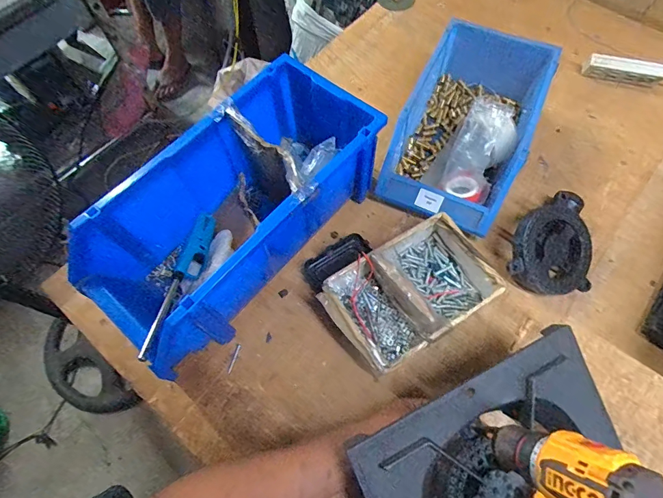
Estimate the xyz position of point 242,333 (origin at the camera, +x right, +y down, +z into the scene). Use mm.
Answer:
(-135, 128, 585)

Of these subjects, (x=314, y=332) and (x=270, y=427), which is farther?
(x=314, y=332)

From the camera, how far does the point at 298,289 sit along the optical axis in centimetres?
61.8

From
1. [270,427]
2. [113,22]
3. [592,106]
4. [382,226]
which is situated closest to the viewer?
[270,427]

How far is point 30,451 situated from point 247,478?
4.029 feet

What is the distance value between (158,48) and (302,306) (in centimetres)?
156.9

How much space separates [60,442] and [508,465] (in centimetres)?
137.6

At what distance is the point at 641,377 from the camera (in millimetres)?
551

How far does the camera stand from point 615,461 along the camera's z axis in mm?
293

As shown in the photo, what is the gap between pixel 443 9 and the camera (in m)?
0.85

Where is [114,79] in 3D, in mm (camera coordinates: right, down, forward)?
(-738, -575, 1309)

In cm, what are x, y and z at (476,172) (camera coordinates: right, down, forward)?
(22.6, -11.9, 60.4)

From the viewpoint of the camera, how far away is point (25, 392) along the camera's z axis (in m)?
1.33

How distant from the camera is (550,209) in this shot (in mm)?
579

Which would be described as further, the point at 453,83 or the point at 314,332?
the point at 453,83

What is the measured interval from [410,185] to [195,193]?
350 mm

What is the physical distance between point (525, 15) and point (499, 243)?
58.8 centimetres

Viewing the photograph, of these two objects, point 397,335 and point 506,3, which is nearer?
point 397,335

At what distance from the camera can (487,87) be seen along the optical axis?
29.13 inches

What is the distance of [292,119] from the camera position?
0.68 metres

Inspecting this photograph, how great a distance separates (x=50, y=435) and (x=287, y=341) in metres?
1.14

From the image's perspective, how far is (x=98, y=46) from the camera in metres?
1.69

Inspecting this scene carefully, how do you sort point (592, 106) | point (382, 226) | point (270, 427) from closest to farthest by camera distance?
point (270, 427) → point (382, 226) → point (592, 106)
